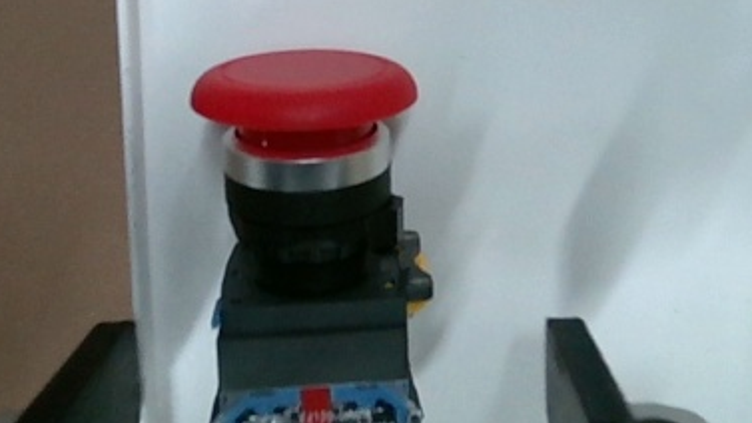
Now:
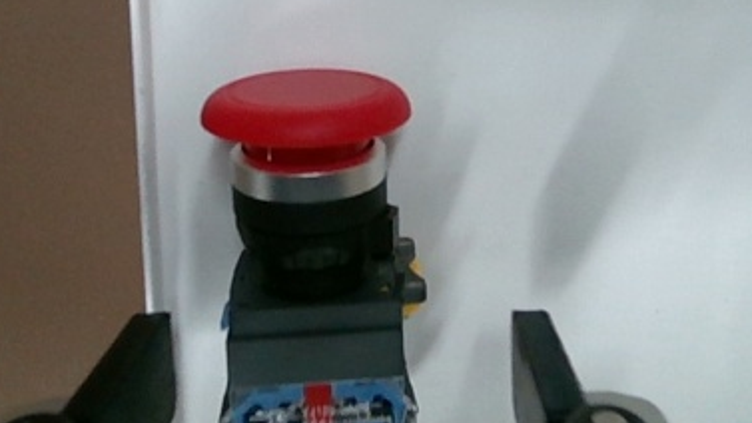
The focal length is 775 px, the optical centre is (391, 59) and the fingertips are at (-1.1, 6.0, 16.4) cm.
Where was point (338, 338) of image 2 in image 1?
[338, 338]
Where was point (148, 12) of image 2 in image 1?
out of view
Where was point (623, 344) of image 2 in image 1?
[650, 354]
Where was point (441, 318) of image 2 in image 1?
[448, 317]
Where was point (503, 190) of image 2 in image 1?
[513, 181]
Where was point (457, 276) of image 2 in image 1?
[466, 273]
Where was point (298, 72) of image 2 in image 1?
[296, 53]
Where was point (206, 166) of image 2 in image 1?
[193, 153]
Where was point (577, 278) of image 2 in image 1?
[601, 284]
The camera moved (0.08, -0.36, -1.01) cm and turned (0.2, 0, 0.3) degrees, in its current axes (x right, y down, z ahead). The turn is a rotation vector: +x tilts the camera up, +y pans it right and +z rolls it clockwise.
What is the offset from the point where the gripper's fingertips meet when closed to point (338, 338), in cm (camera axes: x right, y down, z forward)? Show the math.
In image 1: (338, 338)
Lens distortion: small
Without the rotation = (338, 338) rotated by (-0.2, 0, -0.3) degrees = (339, 341)
Disparity in y = 341 - 338 = 3 px, too small to triangulate
Estimated depth ≈ 14.3 cm
Right of the camera = (x - centre x) * depth / focal length = (338 - 391) * 14.3 / 775 = -1.0 cm
Down from the camera = (y - centre y) * depth / focal length = (338 - 59) * 14.3 / 775 = 5.1 cm
From the fingertips = (right, down, depth) - fingertips = (-1.0, 5.1, 14.3) - (-1.1, 6.0, 16.4) = (0.1, -0.9, -2.1) cm
Would closing now pinch that exact spot? maybe
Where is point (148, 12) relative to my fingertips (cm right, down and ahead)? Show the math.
In image 1: out of view, so can't triangulate
Estimated depth ≈ 15.8 cm
Right of the camera = (x - centre x) * depth / focal length = (148 - 391) * 15.8 / 775 = -5.0 cm
Down from the camera = (y - centre y) * depth / focal length = (12 - 59) * 15.8 / 775 = -1.0 cm
From the fingertips = (right, down, depth) - fingertips = (-5.0, -1.0, 15.8) - (-1.1, 6.0, 16.4) = (-3.9, -7.0, -0.6) cm
Would closing now pinch that exact spot? no
